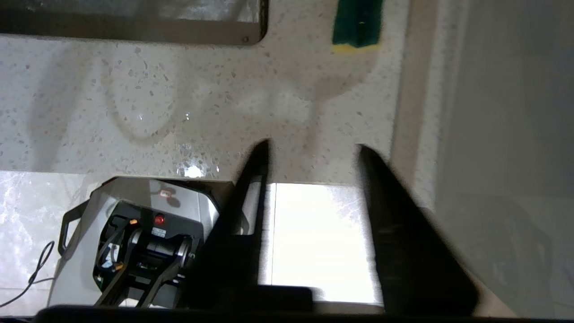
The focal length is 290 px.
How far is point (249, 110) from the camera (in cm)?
22.7
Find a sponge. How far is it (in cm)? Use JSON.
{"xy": [359, 12], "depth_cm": 20.6}
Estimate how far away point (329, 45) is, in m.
0.221
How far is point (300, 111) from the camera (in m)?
0.229
